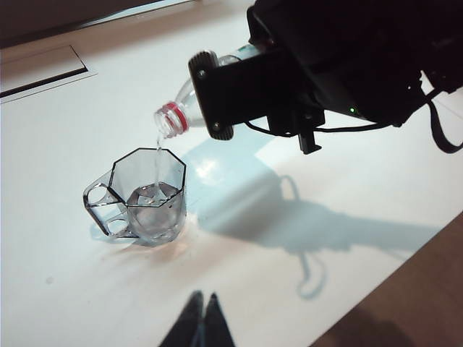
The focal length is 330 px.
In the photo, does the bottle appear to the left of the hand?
Yes.

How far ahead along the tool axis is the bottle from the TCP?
9.2 inches.

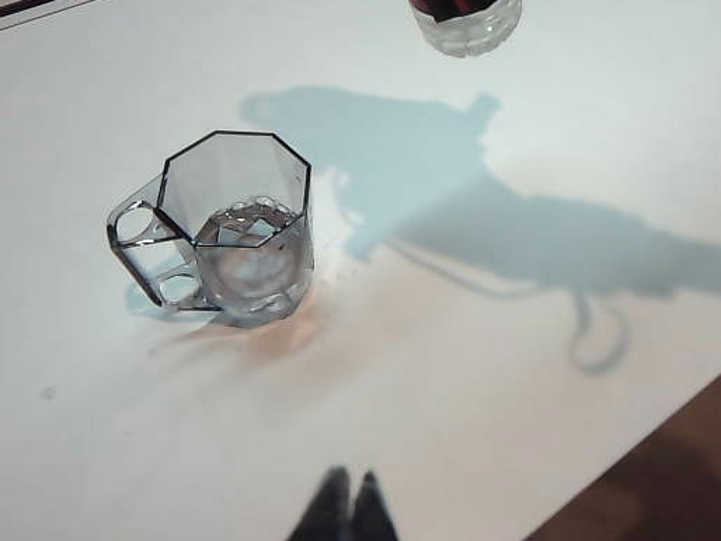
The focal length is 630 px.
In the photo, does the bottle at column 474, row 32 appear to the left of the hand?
No.

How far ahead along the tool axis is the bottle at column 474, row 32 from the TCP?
12.1 inches.

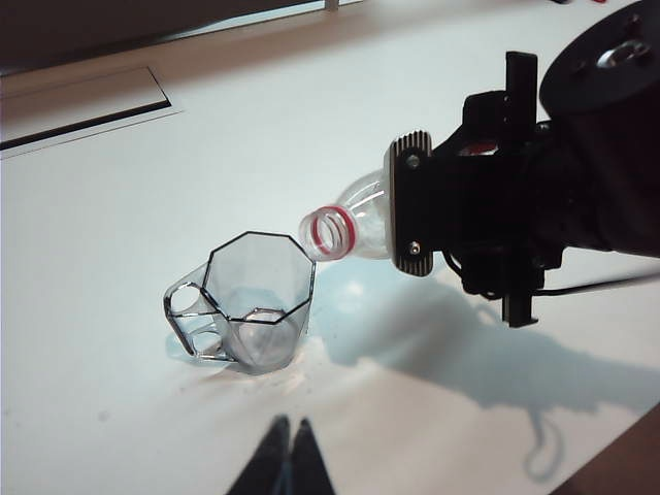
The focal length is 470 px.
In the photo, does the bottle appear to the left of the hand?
No.

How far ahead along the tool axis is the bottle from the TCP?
7.0 inches.

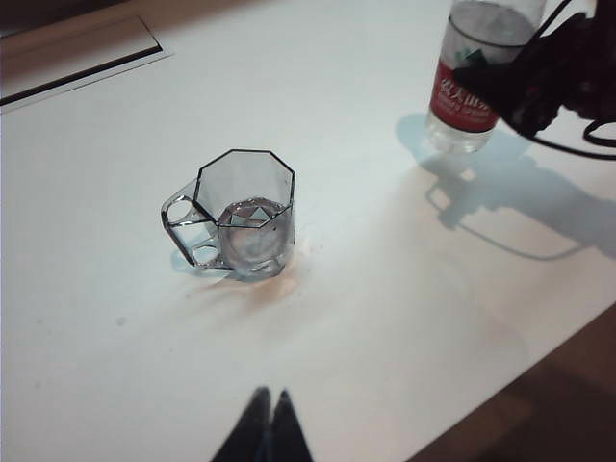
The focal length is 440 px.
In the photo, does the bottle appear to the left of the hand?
No.

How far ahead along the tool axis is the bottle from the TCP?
12.5 inches.

